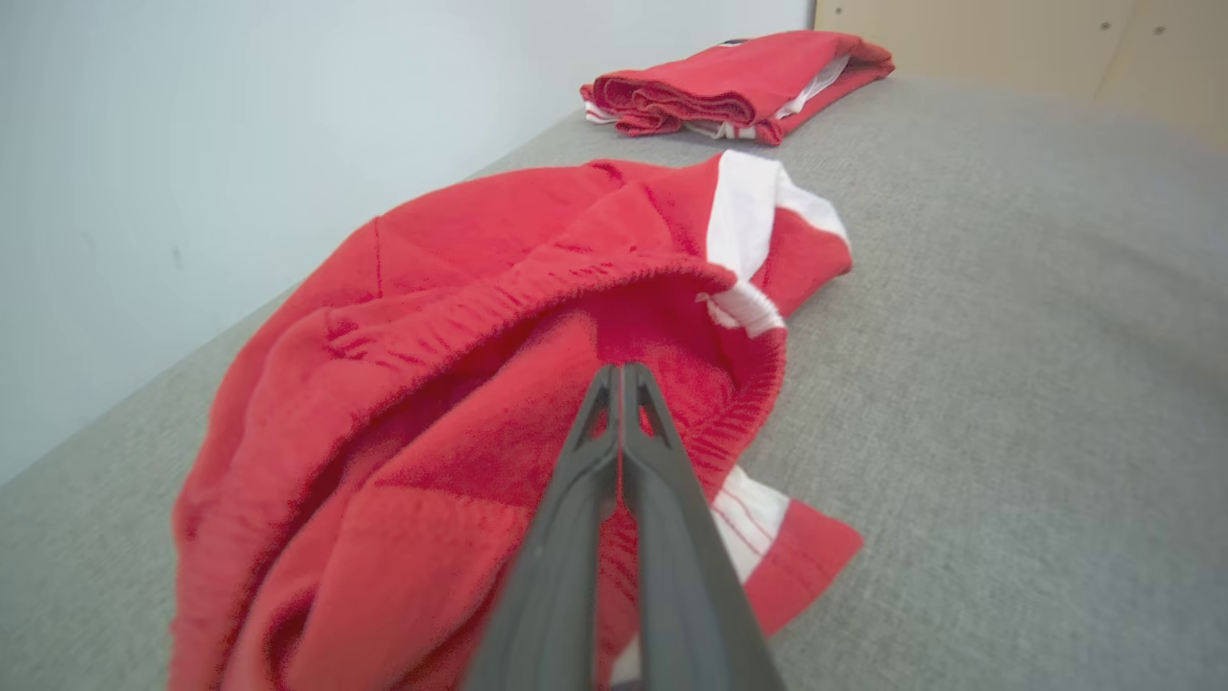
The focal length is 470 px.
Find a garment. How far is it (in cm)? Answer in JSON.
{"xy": [748, 87], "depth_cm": 27.3}
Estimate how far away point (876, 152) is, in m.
0.275
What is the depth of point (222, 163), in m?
0.345
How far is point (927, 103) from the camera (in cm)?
33.6
